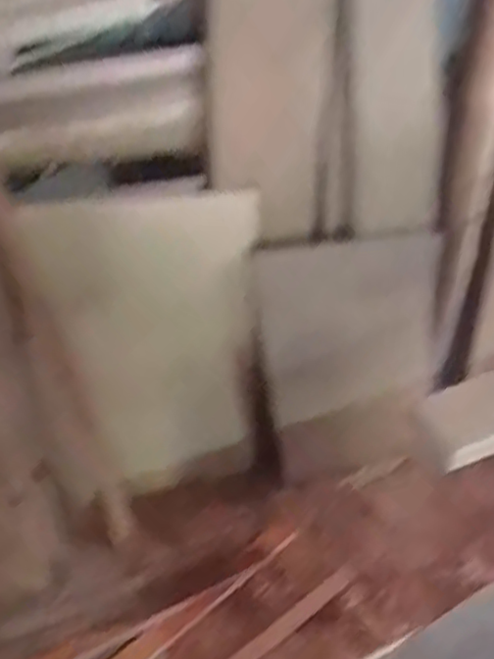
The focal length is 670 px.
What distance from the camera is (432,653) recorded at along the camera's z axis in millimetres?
945

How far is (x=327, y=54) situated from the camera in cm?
153.2

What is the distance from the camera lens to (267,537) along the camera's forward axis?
1.761 m

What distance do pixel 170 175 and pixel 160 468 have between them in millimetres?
770

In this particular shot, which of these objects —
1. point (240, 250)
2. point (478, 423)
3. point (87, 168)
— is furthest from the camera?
point (240, 250)

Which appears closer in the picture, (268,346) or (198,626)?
(198,626)

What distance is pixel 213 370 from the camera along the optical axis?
6.023 ft

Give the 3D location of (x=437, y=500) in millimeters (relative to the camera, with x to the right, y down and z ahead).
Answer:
(532, 478, 1801)

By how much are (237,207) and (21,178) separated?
1.568ft

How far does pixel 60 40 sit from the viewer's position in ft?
4.550

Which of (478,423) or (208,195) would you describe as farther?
(208,195)

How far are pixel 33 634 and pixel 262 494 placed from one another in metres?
0.675

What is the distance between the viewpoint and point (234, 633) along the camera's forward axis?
1.549m

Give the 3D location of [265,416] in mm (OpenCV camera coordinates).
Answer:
(54, 251, 1898)

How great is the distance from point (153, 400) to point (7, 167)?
0.673 metres

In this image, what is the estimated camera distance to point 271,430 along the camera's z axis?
6.238 ft

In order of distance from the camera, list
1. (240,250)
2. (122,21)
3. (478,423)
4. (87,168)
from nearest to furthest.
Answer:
(478,423) < (122,21) < (87,168) < (240,250)

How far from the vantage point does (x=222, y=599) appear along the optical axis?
161.6 cm

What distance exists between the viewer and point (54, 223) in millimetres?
1594

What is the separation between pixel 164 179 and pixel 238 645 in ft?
3.605

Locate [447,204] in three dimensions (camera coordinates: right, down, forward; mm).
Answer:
(513, -312, 1732)

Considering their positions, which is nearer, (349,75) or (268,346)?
(349,75)

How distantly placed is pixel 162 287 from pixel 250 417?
0.448 metres
